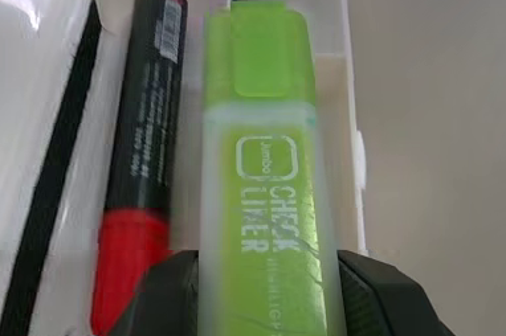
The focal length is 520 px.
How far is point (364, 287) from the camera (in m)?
0.08
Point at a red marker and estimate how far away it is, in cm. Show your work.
Position in the image: (134, 225)
Opposite edges: (113, 156), (172, 162)
Apparent size = sqrt((172 - 113)^2 + (162 - 156)^2) = 59 px
Physical size: about 1.6 cm
Depth = focal length * physical size / apparent size = 520 * 1.6 / 59 = 14.1 cm
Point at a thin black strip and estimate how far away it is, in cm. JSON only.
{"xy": [20, 300], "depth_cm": 12.5}
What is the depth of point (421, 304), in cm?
7.2
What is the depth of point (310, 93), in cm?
10.5
